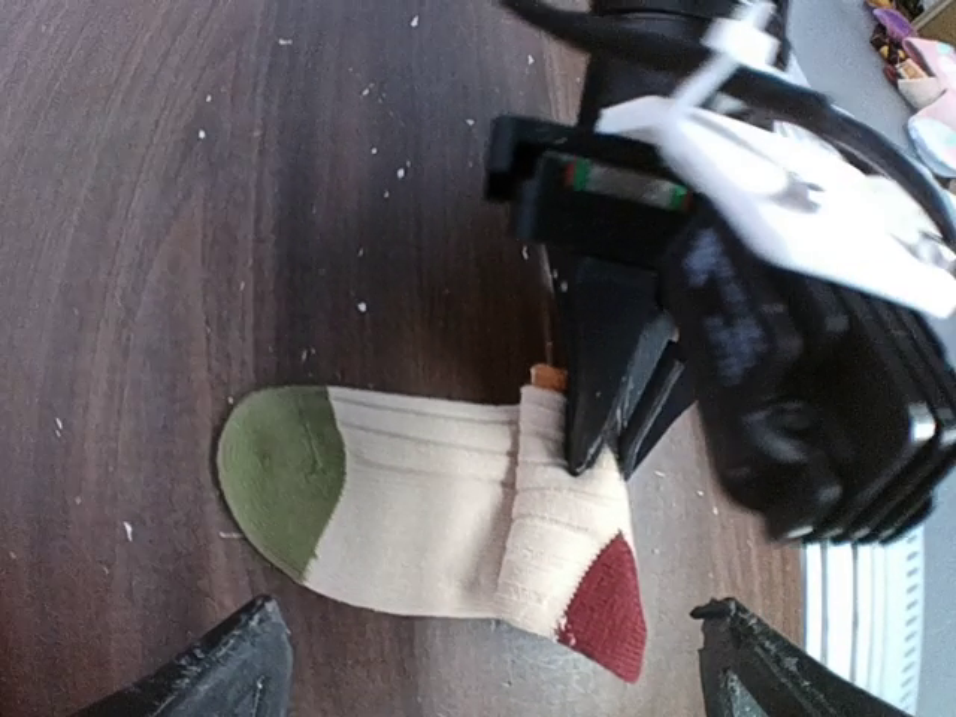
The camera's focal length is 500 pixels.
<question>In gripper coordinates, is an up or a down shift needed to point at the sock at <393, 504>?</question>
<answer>down</answer>
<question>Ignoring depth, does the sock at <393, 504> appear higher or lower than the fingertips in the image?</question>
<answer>higher</answer>
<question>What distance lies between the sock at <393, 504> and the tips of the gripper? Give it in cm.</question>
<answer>7.9 centimetres</answer>
